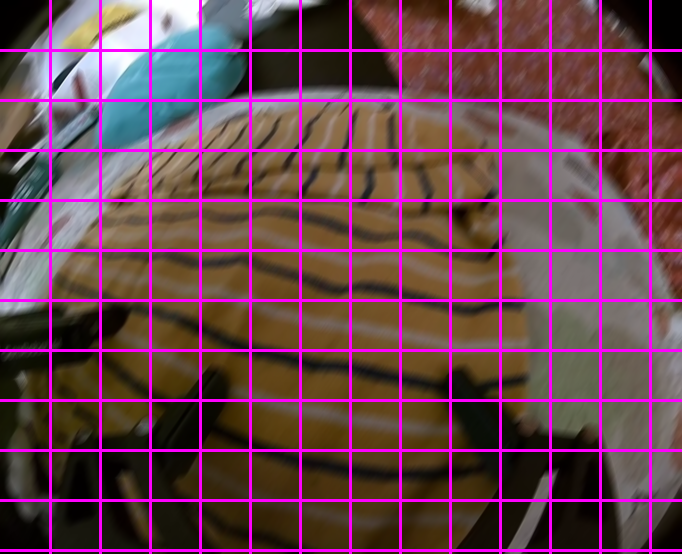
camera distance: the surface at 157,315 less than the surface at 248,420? no
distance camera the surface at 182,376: about 11.1 cm
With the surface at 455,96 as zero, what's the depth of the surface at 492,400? about -30.6 cm
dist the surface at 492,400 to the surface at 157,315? about 17.6 cm
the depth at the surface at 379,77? about 40.4 cm
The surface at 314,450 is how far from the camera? about 9.4 cm
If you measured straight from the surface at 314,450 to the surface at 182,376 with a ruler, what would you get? about 7.5 cm
